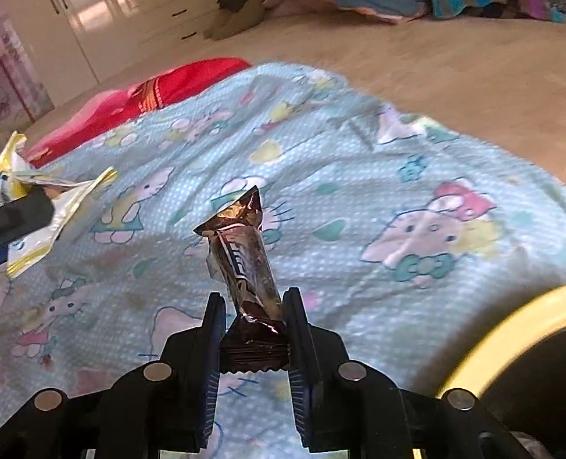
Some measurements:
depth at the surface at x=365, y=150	35.2 cm
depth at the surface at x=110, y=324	27.4 cm
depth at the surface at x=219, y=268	12.5 cm
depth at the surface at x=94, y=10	202.9 cm
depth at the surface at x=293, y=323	10.5 cm
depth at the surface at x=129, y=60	237.3 cm
